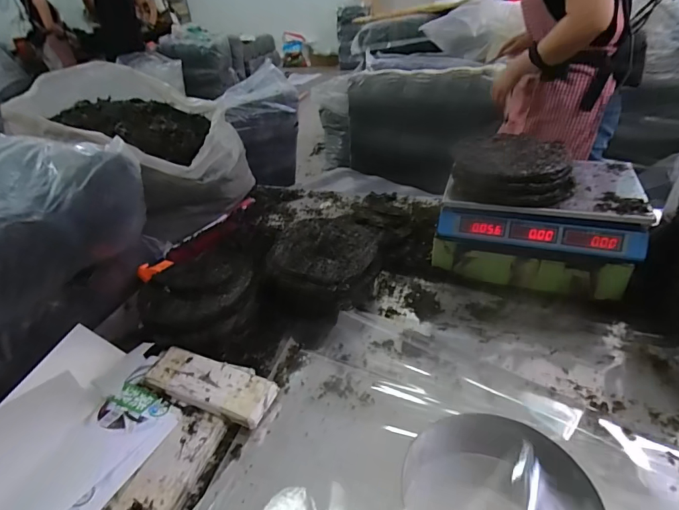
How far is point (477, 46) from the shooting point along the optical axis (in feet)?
6.896

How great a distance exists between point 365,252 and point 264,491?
1.420ft

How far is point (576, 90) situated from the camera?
1108 millimetres

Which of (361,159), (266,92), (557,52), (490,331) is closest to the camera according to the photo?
(490,331)

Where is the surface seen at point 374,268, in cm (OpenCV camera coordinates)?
(6.8, 2.6, 79.9)

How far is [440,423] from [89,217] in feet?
2.205

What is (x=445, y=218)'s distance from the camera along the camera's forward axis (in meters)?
0.782

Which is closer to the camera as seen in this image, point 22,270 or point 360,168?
point 22,270

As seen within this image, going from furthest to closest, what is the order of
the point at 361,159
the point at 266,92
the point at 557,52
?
the point at 361,159
the point at 266,92
the point at 557,52

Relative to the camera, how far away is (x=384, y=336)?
2.385 ft

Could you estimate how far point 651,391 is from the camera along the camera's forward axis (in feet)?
1.990

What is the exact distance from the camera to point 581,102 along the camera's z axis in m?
1.113

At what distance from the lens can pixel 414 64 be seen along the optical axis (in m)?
2.208

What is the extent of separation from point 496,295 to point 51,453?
785 millimetres

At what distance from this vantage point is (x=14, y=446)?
0.557 m

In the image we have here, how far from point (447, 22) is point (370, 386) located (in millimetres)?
2010

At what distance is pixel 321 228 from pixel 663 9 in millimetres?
1766

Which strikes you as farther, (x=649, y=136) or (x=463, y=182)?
(x=649, y=136)

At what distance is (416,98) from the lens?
1.869 metres

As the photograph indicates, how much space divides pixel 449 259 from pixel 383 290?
0.151m

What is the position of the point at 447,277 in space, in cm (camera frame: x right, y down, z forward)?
(22.3, 4.7, 86.4)

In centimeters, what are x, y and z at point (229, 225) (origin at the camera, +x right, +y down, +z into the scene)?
(-28.1, -7.5, 106.6)

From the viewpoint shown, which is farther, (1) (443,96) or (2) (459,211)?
(1) (443,96)
